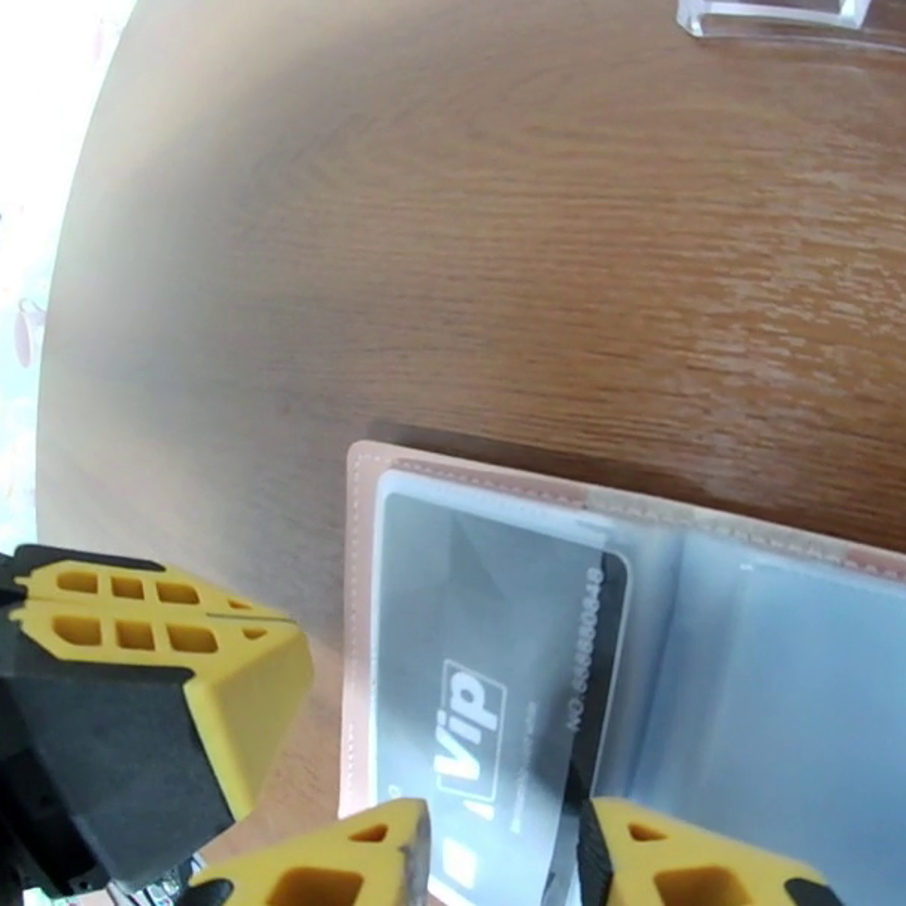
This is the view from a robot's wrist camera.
Horizontally, relative to the black card, is the card holder near (903, 724) left or right in the picture?
=> right
Against the black card as a reference, what is the depth of the card holder near (903, 724) relative to the camera? Answer farther or closer.
=> closer
Considering only up and down in the image, which one takes the gripper toward the card holder near (903, 724)?
=> up
what vertical direction in the picture gets the gripper closer to the black card, down or up?
=> up
